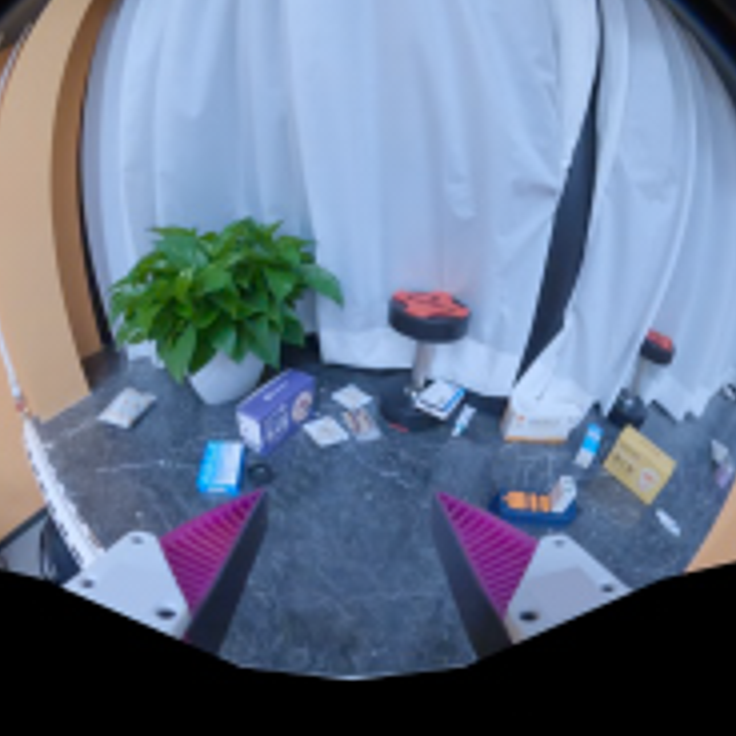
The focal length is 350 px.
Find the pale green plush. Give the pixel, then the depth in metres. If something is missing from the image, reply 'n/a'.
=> n/a
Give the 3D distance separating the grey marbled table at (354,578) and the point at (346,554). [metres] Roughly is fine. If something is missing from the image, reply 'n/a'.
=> 0.05m
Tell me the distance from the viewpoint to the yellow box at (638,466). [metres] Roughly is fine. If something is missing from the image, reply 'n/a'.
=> 0.57m
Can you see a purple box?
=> yep
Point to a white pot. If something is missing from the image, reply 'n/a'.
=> (226,382)
